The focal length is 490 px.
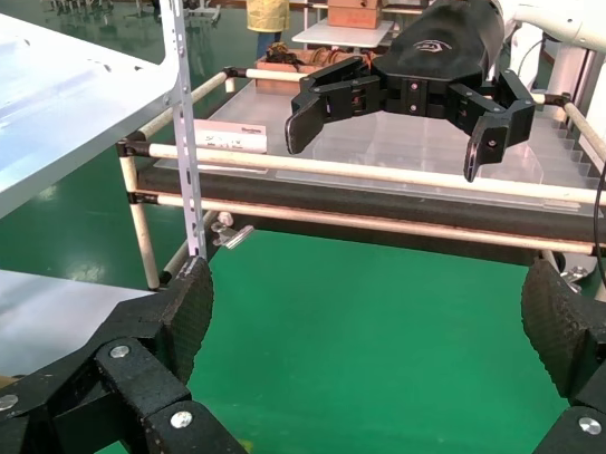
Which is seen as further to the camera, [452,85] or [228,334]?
[228,334]

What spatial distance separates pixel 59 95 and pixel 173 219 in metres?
1.751

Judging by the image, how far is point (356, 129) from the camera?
1286 millimetres

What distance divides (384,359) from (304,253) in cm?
25.2

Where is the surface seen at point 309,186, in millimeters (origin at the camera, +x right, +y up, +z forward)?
(17, 87, 1073)

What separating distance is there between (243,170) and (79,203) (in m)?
1.756

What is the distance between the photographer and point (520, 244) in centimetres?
94.8

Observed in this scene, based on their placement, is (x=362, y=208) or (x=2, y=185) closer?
(x=2, y=185)

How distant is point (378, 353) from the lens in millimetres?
628

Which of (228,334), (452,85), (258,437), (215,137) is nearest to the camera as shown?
(452,85)

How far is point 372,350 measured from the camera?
0.631 metres

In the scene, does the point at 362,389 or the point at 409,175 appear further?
the point at 409,175

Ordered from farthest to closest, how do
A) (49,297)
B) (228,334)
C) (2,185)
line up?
(49,297) → (228,334) → (2,185)

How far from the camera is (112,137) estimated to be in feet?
1.773

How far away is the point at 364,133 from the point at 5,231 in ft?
6.204

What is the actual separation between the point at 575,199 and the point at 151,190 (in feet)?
2.893

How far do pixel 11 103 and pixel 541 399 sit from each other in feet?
2.270

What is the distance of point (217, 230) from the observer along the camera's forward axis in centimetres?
114.9

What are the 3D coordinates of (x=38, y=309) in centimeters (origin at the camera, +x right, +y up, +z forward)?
(-46.8, -14.8, 89.5)

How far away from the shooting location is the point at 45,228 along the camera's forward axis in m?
2.375

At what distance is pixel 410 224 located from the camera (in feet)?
3.285

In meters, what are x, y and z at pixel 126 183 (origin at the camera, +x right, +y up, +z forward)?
(-0.392, 0.096, 1.129)

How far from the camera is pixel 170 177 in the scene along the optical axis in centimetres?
113.7
